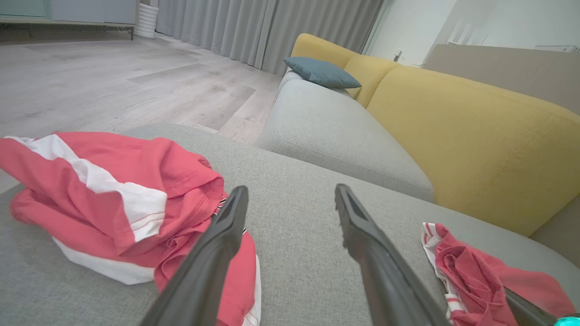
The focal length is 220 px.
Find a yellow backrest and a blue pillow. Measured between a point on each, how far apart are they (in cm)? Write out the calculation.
Yellow backrest: pixel (490, 139), depth ~ 60.5 cm
Blue pillow: pixel (319, 71), depth ~ 157.4 cm
Gap across the image ~ 72.5 cm
Depth gap = 157.4 - 60.5 = 96.9 cm
Straight-line distance = sqrt(gap across the image**2 + depth gap**2) = sqrt(72.5**2 + 96.9**2) = 121.0 cm
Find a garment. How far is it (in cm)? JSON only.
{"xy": [123, 195], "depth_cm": 16.0}
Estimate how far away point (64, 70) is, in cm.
123.8
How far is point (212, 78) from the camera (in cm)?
209.8
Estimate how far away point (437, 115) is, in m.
0.848
